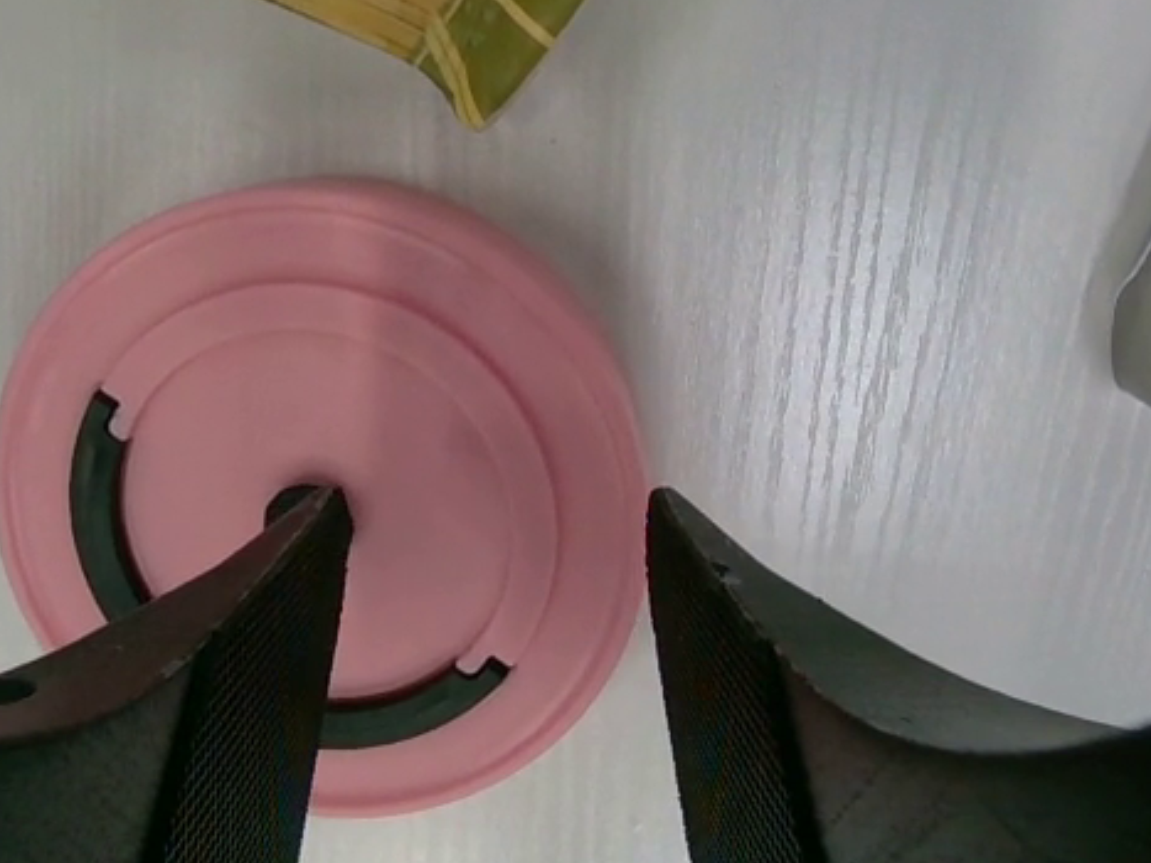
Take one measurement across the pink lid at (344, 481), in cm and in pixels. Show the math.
True span ≈ 11.2 cm
Endpoints: (51, 301), (620, 651)
Span in the image = √((620 - 51)² + (651 - 301)²) = 668 px
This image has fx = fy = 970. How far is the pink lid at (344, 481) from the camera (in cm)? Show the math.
Distance = focal length × true span / span in the image = 970 × 11.2 / 668 = 16.3 cm
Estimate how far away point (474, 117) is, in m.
0.141
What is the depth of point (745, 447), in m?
0.180
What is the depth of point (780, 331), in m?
0.174
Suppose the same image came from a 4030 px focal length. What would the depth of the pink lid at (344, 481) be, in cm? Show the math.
Distance = focal length × true span / span in the image = 4030 × 11.2 / 668 = 67.6 cm
